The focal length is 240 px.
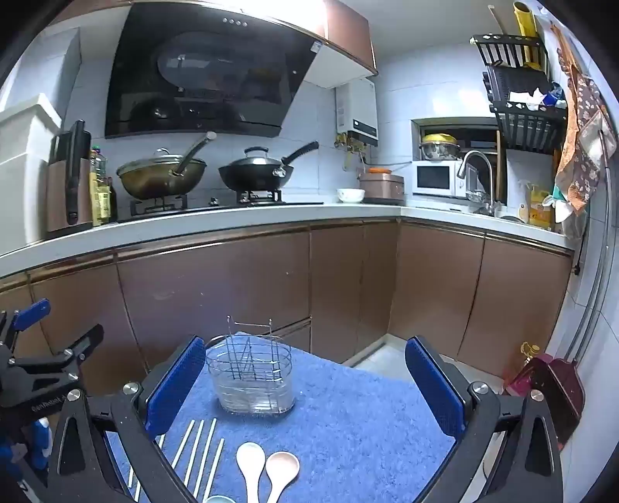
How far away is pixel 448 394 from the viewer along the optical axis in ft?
0.222

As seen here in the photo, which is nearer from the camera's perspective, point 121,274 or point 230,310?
point 121,274

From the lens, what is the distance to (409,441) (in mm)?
293

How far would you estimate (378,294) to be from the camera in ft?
3.700

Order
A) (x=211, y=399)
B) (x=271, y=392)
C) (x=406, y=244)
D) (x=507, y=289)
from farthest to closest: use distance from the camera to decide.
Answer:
(x=406, y=244) → (x=507, y=289) → (x=211, y=399) → (x=271, y=392)

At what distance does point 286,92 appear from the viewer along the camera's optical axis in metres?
0.914

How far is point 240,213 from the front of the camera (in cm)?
57.4

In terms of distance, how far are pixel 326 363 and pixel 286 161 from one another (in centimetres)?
67.6

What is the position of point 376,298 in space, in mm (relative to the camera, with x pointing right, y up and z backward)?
(341, -142, -1118)

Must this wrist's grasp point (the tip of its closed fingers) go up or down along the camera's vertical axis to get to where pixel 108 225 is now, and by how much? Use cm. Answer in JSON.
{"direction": "up", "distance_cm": 13.3}

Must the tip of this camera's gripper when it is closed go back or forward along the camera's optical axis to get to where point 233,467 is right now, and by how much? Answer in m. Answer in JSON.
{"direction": "forward", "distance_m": 0.128}

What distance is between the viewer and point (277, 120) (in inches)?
41.33

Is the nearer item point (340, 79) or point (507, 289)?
point (507, 289)

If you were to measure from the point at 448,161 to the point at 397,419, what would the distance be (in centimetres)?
152.0

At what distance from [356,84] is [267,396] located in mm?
1820

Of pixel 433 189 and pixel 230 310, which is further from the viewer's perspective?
pixel 433 189

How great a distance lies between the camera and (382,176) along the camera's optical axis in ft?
4.613

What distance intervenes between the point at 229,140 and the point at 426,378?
1246mm

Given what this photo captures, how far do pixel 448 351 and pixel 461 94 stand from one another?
5.427ft

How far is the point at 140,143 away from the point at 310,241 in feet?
2.858

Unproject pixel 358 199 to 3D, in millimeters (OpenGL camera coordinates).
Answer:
(330, 437, -1416)

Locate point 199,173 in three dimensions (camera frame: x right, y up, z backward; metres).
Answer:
(-0.351, 0.318, -0.686)

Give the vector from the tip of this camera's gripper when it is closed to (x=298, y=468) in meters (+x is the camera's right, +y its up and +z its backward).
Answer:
(-0.011, -0.242, -0.119)

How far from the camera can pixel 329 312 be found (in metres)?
0.904

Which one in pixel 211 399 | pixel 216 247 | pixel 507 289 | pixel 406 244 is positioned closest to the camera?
pixel 211 399

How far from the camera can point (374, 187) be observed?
57.29 inches

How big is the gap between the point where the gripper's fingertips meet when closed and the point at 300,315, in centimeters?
68.9
